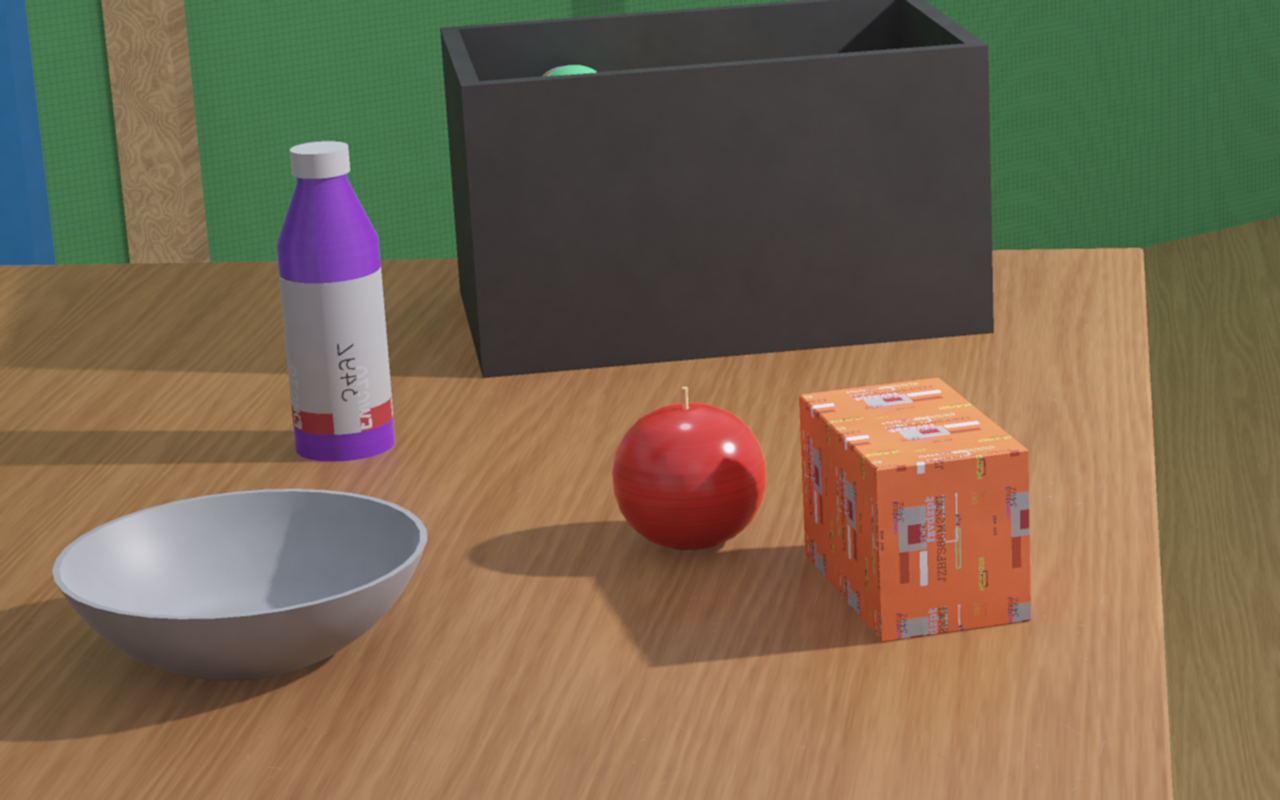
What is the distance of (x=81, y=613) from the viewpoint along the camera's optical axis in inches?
48.43

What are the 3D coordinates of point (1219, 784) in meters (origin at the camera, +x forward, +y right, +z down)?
(3.119, 0.623, 0.414)

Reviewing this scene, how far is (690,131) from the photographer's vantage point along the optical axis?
163.8 centimetres

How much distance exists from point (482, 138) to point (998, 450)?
0.485 metres

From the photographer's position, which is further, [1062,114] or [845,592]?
[1062,114]

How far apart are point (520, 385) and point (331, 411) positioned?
0.512 feet

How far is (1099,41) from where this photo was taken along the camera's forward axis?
514.6cm

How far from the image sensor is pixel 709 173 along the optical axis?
1646mm

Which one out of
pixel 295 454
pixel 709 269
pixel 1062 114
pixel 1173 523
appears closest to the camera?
pixel 295 454

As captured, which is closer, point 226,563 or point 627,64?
point 226,563

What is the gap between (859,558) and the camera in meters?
1.266

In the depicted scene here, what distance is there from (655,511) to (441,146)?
3177 mm

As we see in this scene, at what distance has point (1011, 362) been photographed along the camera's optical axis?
1.637 m

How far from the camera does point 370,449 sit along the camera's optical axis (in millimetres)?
1534

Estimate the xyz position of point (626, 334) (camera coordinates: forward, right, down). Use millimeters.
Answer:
(1668, -8, -38)

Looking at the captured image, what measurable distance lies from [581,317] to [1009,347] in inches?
9.70

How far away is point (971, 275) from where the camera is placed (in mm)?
1684

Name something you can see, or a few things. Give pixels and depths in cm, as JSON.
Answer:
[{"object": "box", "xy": [916, 508], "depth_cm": 123.4}, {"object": "bottle", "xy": [333, 313], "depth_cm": 150.7}]
